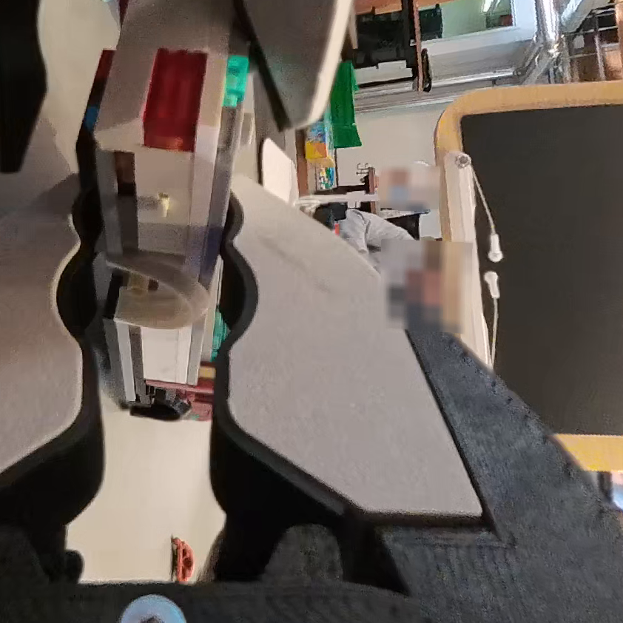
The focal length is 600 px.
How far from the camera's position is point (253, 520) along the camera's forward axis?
0.260 feet

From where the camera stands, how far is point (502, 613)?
0.07 m

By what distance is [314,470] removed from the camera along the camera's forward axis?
2.84 inches

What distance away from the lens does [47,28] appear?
178mm

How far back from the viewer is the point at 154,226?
0.350ft

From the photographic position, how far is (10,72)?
0.360 feet

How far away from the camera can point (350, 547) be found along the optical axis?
0.233 ft

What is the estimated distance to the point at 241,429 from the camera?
74 millimetres

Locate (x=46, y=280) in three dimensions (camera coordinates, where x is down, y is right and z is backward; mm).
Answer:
(-5, -42, -88)

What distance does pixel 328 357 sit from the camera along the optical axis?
0.283 feet
